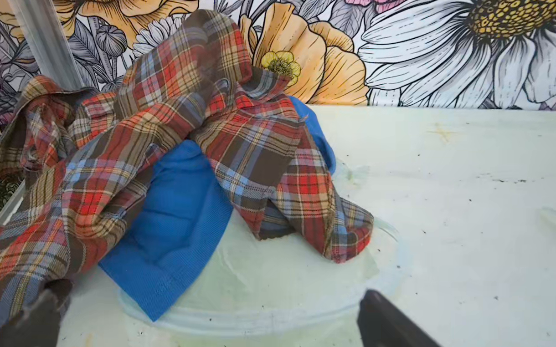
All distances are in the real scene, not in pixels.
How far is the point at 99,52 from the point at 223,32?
0.723ft

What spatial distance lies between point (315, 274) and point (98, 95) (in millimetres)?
327

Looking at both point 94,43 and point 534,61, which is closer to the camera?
point 94,43

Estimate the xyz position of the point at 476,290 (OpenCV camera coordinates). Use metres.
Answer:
(0.161, 0.089, 0.318)

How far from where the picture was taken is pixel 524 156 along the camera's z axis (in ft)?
1.428

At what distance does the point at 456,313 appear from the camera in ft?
0.993

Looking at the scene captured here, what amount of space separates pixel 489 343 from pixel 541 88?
0.372m

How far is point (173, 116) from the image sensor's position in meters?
0.299

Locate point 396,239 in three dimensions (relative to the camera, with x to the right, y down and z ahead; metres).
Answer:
(0.110, 0.057, 0.343)

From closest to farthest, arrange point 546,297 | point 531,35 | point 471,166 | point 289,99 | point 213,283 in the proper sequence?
point 213,283 < point 546,297 < point 289,99 < point 471,166 < point 531,35

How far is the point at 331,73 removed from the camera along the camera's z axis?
47.7cm

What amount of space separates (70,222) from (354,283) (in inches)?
9.67

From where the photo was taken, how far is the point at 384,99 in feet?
1.672

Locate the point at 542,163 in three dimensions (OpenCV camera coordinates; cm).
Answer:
(29.2, -1.6, 42.9)

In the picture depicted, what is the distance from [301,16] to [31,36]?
388 millimetres

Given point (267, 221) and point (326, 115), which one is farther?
point (326, 115)

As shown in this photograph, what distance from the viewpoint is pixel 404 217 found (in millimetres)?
360

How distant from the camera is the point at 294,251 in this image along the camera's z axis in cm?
32.1

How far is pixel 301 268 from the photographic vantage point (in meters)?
0.311

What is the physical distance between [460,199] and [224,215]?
0.252 metres

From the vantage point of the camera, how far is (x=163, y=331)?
25.9 cm

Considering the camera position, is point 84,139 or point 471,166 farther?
point 471,166

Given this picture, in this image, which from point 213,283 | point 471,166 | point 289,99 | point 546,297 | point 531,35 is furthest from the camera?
point 531,35
